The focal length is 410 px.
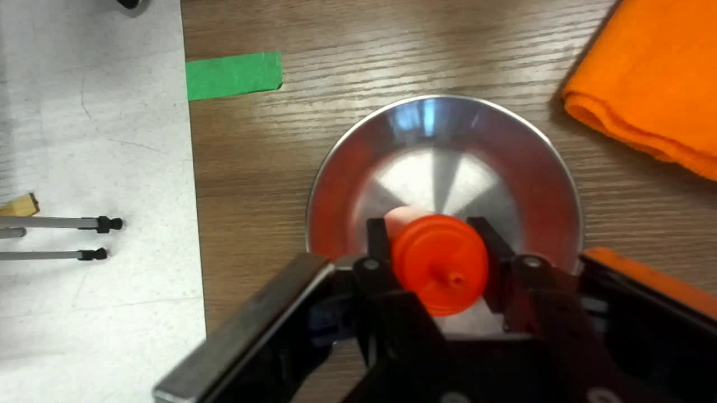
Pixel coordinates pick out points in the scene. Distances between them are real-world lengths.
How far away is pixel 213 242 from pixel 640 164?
245 millimetres

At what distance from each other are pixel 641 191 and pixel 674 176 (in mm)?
19

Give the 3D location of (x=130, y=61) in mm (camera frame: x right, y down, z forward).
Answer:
(-531, -328, 953)

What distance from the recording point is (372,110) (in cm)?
23.8

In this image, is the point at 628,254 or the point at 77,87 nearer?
the point at 628,254

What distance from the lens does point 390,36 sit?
0.236 meters

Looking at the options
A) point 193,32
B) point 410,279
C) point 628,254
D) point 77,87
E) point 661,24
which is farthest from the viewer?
point 77,87

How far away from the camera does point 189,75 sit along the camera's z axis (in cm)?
25.0

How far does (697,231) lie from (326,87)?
0.216 metres

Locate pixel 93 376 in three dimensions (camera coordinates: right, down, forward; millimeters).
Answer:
(-630, 414, 975)

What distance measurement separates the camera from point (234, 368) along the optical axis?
0.082 meters

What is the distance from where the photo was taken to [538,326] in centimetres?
9.0

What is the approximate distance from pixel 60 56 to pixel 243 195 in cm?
100.1

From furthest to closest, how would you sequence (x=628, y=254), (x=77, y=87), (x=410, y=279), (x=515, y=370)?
1. (x=77, y=87)
2. (x=628, y=254)
3. (x=410, y=279)
4. (x=515, y=370)

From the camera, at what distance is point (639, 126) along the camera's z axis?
20.3cm

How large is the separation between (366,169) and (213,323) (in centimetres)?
13.1

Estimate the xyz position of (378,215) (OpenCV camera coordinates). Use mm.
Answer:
(11, 7, 234)

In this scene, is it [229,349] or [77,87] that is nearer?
[229,349]

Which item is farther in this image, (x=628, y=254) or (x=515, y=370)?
(x=628, y=254)

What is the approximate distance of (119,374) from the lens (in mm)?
967

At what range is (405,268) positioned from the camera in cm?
12.9

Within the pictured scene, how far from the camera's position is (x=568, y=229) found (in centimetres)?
20.7

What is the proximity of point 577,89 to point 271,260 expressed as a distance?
0.190 meters
